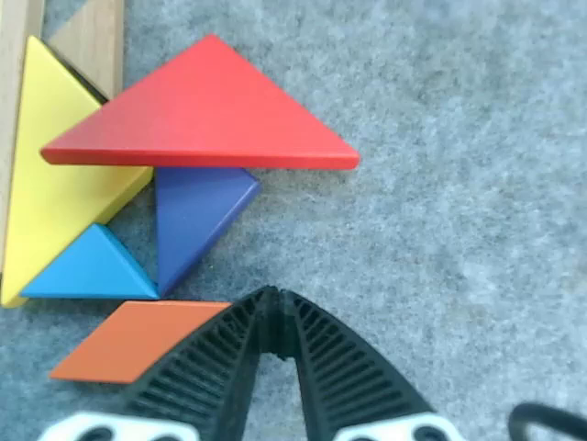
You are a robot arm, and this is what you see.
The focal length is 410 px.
- The orange parallelogram located at (x=133, y=341) and pixel (x=315, y=367): which is further from the camera?
- The orange parallelogram located at (x=133, y=341).
- Need depth of the yellow triangle located at (x=45, y=193) from the camera.
- Approx. 13.8 cm.
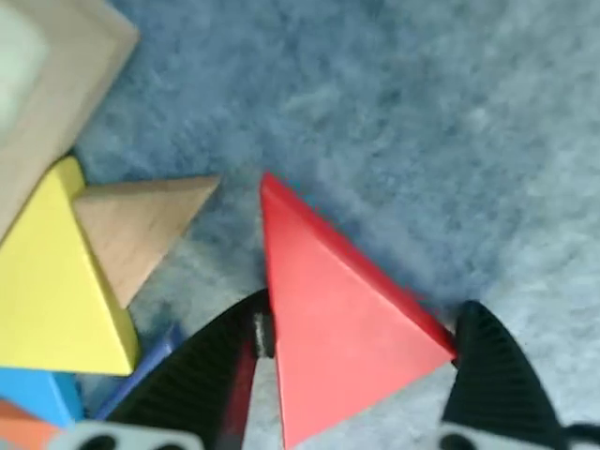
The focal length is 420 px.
- Pixel (x=12, y=319) and the red triangle located at (x=347, y=320): which is further from the camera?
- Pixel (x=12, y=319).
- Need depth of pixel (x=218, y=16) from the camera.
- Approx. 8.5 cm.
